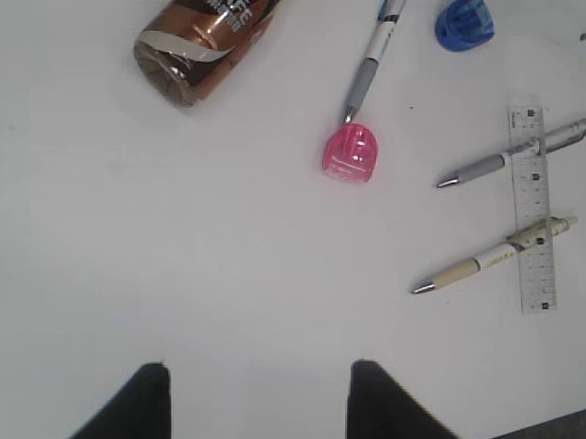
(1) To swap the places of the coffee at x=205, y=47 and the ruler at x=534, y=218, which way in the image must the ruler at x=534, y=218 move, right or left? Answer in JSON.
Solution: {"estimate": "left"}
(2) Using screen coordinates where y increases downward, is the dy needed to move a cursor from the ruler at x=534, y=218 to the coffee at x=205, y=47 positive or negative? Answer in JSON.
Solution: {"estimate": "negative"}
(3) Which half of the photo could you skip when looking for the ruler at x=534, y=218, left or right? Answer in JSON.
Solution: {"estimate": "left"}
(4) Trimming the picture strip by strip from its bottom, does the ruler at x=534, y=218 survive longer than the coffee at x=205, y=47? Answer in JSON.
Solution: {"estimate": "no"}
